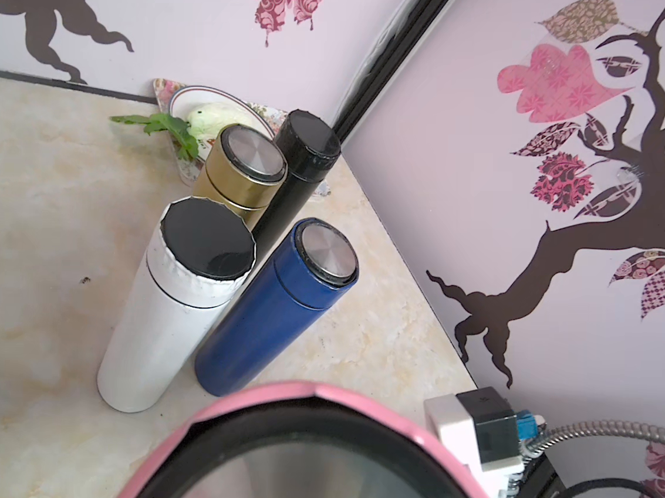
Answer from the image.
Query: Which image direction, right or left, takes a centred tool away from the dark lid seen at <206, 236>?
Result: Right.
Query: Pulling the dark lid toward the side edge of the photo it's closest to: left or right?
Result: Left.
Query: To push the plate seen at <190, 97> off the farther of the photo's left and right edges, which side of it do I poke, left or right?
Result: Left.
